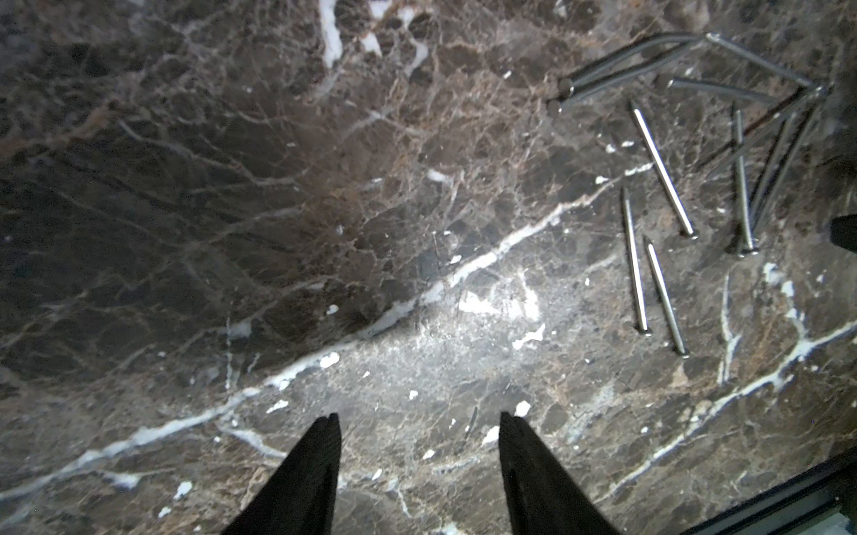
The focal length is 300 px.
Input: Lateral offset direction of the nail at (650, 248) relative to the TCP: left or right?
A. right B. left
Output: A
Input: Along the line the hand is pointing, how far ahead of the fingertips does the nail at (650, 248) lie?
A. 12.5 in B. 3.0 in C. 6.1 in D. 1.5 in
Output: B
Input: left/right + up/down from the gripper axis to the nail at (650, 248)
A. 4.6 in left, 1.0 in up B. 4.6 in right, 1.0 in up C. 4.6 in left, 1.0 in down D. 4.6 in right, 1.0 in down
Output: B
